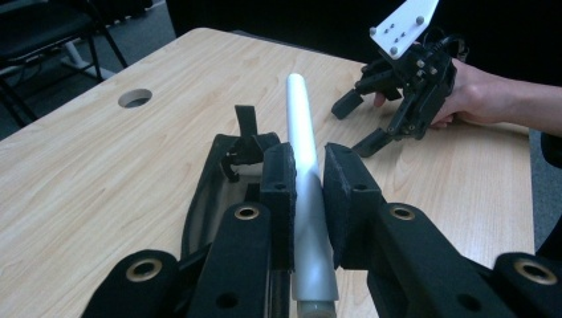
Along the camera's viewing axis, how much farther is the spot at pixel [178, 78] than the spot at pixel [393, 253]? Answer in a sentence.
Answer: Subtracting the depth of the spot at pixel [393, 253] from that of the spot at pixel [178, 78] gives 16.0 inches.
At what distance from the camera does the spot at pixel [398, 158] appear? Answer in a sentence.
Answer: Relative to the camera, the spot at pixel [398, 158] sits at a depth of 13.3 inches.
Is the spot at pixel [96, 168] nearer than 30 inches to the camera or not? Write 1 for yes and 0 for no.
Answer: 1
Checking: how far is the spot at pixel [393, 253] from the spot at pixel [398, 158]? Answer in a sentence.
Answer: Measured point to point, the spot at pixel [393, 253] and the spot at pixel [398, 158] are 11.8 inches apart.
